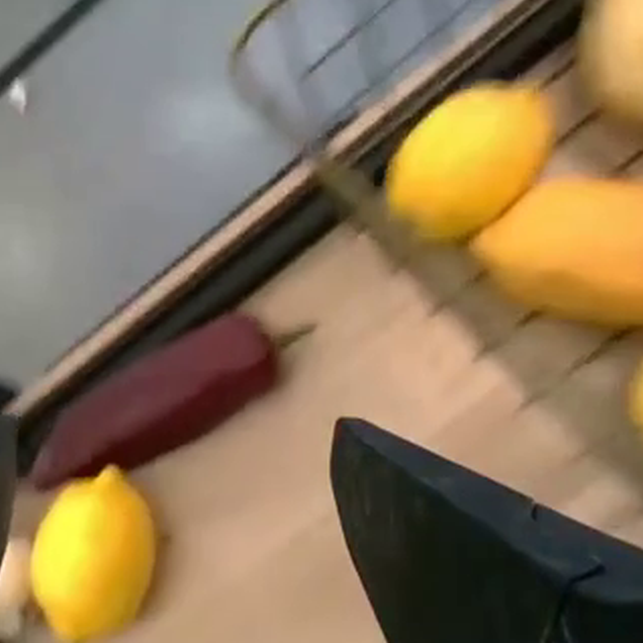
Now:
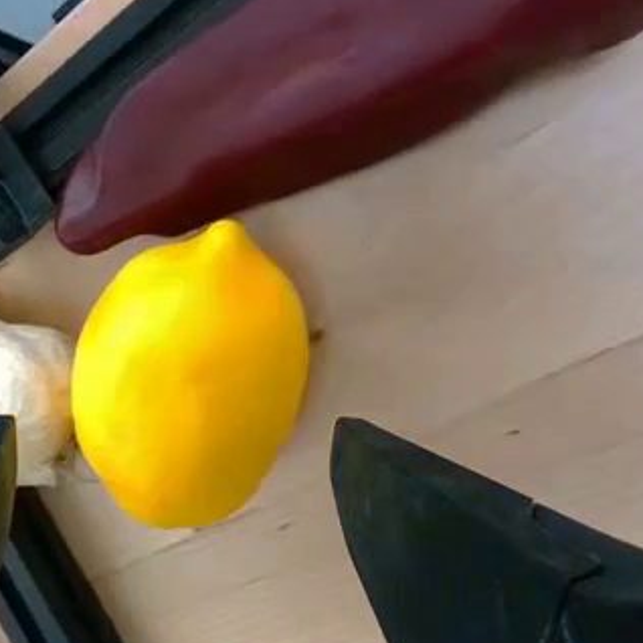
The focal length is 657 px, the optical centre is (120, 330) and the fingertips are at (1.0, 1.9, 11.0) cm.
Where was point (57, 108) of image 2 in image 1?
[37, 418]
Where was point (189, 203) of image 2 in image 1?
[95, 462]
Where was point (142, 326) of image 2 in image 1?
[67, 520]
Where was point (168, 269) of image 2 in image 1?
[81, 491]
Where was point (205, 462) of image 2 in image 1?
[100, 588]
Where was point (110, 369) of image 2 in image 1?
[51, 544]
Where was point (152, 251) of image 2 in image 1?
[75, 484]
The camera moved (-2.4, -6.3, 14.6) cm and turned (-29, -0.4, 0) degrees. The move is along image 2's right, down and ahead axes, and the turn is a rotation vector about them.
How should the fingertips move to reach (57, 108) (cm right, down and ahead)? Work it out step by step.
Same point in image 1: (37, 418)
Lens distortion: small, but the parallax is too slight for a reliable depth
Estimated depth ≈ 15.9 cm
Right of the camera = (x − centre x) × depth / focal length = (57 − 120) × 15.9 / 657 = -1.5 cm
Down from the camera = (y − centre y) × depth / focal length = (108 − 330) × 15.9 / 657 = -5.4 cm
From the fingertips = (right, down, depth) − fingertips = (-1.5, -5.4, 15.9) − (1.0, 1.9, 11.0) = (-2.5, -7.3, 4.9) cm
Between the fingers? no
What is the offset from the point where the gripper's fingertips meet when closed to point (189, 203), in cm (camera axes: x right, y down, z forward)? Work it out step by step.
Same point in image 1: (95, 462)
Lens distortion: small
With the camera's turn undone = (95, 462) rotated by (29, 0.4, 0) degrees = (99, 121)
Shift in x = 99 − 189 = -90 px
Pixels from centre = 99 − 120 = -21 px
Depth = (focal length × move right − pixels from centre × move ahead) / shift = (657 × (-2.4) − (-21) × 14.6) / (-90) = (-1576.8 − (-306.6)) / (-90) = -1270.2 / (-90) = 14.1 cm
Right of the camera = (x − centre x) × depth / focal length = (189 − 120) × 14.1 / 657 = 1.5 cm
Down from the camera = (y − centre y) × depth / focal length = (203 − 330) × 14.1 / 657 = -2.7 cm
From the fingertips = (right, down, depth) − fingertips = (1.5, -2.7, 14.1) − (1.0, 1.9, 11.0) = (0.5, -4.6, 3.1) cm
Between the fingers? no
